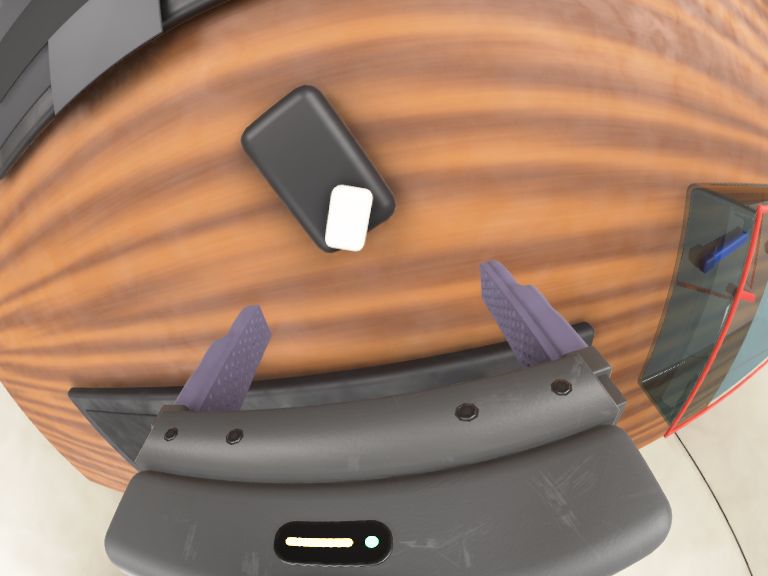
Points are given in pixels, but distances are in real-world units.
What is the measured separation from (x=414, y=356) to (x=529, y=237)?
142 mm

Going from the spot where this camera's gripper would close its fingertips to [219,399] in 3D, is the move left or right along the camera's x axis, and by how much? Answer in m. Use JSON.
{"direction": "left", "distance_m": 0.053}

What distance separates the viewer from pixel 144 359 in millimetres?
274

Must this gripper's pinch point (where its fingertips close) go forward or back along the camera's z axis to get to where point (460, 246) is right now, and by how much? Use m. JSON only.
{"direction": "forward", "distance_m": 0.074}

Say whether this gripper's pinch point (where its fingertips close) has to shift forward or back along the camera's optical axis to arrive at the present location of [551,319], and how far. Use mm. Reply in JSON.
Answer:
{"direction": "back", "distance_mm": 58}

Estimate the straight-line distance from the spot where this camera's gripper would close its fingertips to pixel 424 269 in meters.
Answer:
0.093

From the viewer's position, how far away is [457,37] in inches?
6.08

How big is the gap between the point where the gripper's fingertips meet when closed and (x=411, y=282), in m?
0.092

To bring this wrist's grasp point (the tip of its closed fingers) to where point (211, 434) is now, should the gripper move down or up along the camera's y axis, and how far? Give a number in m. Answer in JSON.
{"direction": "down", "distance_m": 0.028}

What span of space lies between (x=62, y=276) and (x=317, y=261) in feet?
1.032

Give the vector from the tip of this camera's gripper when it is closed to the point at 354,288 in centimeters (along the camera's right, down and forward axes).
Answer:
(-1.6, -0.6, 8.8)

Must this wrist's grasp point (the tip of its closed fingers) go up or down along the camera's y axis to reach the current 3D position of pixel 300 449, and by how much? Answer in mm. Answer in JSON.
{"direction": "down", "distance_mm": 25}

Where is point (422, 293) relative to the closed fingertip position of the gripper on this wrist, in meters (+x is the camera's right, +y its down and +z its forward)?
(0.037, -0.002, 0.092)

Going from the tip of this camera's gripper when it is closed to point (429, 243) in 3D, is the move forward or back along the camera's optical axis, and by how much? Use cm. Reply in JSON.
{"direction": "forward", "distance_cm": 7.2}

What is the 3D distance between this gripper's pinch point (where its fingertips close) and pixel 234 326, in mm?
66

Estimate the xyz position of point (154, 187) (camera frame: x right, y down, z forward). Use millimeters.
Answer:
(-180, -79, 191)

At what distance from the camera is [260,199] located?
0.204m

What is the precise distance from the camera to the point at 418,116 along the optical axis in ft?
0.596

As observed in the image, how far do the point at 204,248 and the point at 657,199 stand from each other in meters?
0.402

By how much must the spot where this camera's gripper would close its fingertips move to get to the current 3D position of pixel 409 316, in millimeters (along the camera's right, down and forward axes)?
(28, 17, 102)
